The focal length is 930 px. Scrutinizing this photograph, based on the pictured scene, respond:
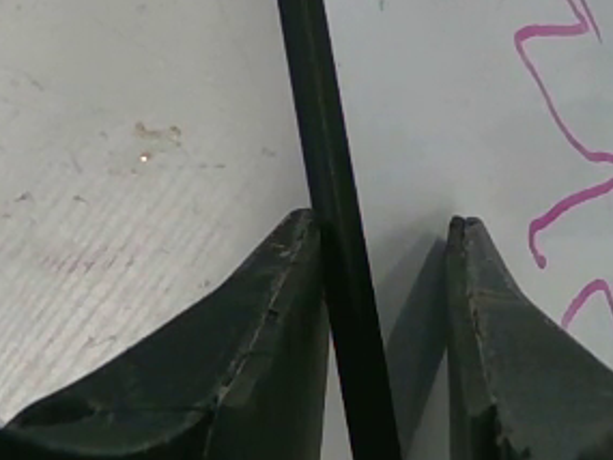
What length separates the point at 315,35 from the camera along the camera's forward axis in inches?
5.58

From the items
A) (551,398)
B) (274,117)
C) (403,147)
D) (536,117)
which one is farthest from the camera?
(274,117)

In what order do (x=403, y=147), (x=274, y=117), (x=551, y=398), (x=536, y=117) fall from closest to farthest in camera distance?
1. (x=551, y=398)
2. (x=403, y=147)
3. (x=536, y=117)
4. (x=274, y=117)

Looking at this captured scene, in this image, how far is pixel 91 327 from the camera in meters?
0.314

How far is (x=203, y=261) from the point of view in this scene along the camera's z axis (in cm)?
32.1

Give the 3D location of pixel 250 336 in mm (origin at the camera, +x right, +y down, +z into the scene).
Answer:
(-5, 10, 95)

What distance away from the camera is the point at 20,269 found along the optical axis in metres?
0.312

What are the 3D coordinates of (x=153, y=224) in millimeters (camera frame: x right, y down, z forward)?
(-50, -3, 320)

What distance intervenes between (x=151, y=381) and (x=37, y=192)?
0.243 m

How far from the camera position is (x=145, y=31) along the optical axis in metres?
0.325

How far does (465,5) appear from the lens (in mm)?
168

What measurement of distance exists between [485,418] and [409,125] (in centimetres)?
8.5

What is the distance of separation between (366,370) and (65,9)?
0.228m

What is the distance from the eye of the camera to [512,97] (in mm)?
173

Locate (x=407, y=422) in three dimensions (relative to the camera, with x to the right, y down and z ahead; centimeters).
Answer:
(1.5, 2.7, 13.6)

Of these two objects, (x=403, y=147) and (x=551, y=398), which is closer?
(x=551, y=398)

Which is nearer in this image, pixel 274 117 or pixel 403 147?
pixel 403 147

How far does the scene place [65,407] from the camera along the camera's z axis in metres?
0.081

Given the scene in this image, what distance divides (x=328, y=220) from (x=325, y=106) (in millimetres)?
18

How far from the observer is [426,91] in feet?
0.514

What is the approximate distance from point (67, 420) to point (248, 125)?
0.256m
